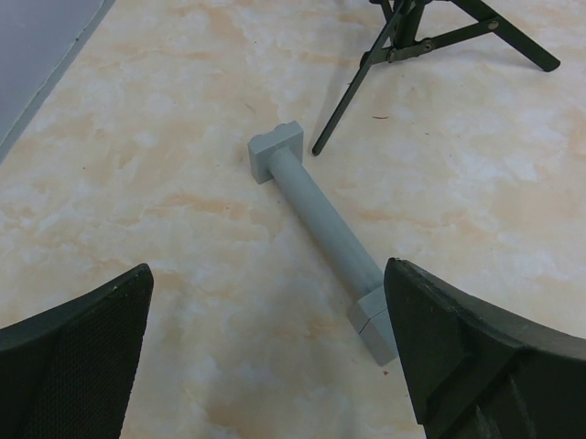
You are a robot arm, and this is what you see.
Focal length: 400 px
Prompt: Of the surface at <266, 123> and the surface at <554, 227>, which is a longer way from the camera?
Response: the surface at <266, 123>

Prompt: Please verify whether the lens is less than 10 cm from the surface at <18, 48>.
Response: no

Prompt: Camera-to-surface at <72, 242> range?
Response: roughly 22.6 cm

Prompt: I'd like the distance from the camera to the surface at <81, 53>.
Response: roughly 30.3 cm

